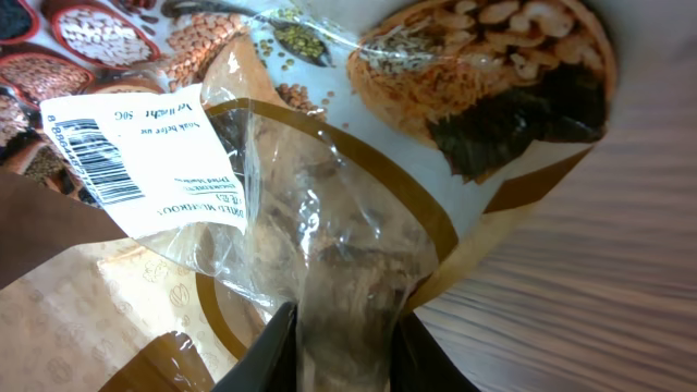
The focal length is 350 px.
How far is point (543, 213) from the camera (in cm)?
17.8
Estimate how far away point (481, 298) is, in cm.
19.4
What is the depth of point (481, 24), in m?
0.177
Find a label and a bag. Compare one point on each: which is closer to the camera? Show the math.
Label: pixel (135, 152), depth ≈ 23.1 cm
Bag: pixel (457, 98), depth ≈ 18.3 cm
Depths: 18.3 < 23.1
Closer to the camera: bag
